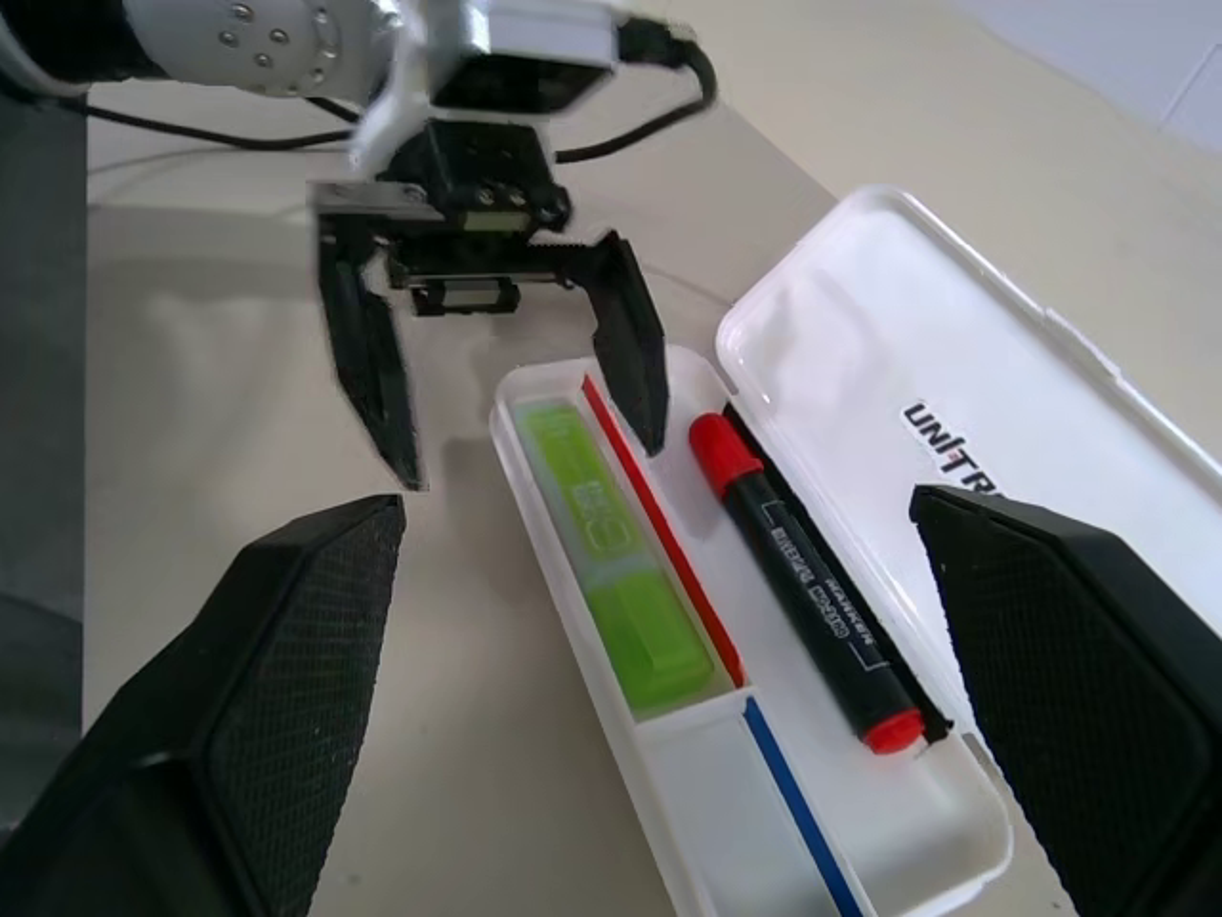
I'm curious how long the red marker is. (in centimetres) Digits only. 12.7
Give me the width of the red marker, please. (in centimetres) Digits only. 1.8
